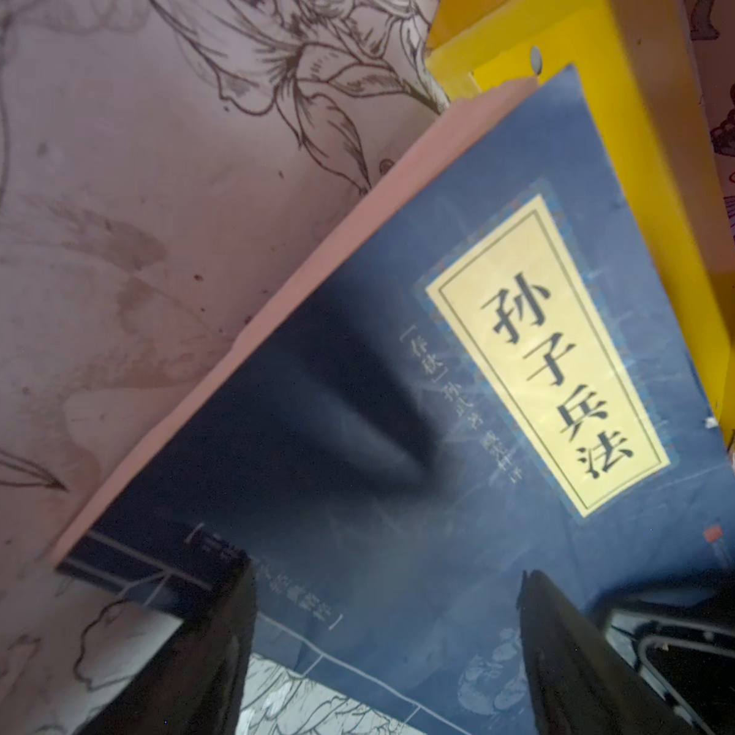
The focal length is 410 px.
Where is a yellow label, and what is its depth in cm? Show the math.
Position in the image: (512, 299)
Edge pixels: (498, 395), (605, 328)
Span in the image = sqrt((605 - 498)^2 + (395 - 328)^2) = 126 px
Real span: about 3.1 cm
Depth = focal length * real span / span in the image = 410 * 3.1 / 126 = 10.1 cm
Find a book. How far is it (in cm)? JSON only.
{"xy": [451, 422], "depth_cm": 10.3}
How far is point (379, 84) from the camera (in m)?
0.128
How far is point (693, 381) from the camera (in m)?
0.116
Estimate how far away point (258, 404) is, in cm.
8.7
